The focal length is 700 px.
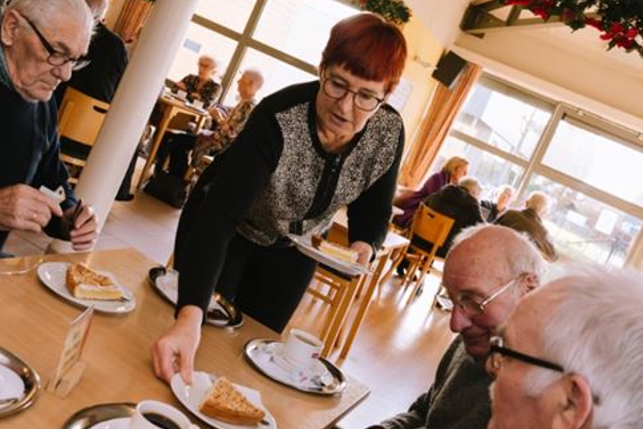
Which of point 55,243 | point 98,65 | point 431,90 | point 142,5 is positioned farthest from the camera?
point 431,90

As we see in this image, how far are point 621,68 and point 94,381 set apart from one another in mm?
9859

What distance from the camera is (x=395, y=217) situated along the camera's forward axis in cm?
767

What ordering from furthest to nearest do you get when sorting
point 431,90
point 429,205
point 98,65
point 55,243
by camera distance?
point 431,90
point 429,205
point 98,65
point 55,243

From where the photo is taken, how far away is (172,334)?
4.37 ft

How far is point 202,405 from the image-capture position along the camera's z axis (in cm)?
122

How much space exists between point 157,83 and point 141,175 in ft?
9.34

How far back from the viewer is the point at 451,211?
697 cm

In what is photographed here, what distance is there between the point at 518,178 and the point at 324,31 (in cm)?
378

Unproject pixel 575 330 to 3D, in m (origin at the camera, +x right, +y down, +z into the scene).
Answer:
(0.36, 0.17, 1.05)

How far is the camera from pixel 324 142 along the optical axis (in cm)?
194

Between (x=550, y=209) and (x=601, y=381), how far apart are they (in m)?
10.2

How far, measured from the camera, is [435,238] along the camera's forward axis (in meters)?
6.93

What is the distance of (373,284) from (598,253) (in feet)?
22.9

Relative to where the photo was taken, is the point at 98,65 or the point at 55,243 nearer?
the point at 55,243

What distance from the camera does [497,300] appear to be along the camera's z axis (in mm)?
1627

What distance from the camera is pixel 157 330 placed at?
1.49m

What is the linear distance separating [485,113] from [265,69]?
3639mm

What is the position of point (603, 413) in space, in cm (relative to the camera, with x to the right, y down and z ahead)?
(39, 27, 101)

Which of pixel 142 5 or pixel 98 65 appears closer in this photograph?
pixel 98 65

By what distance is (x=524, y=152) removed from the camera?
1085 centimetres

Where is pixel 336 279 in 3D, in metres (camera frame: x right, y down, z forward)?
(0.08, 0.38, 4.09)

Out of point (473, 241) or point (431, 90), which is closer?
point (473, 241)
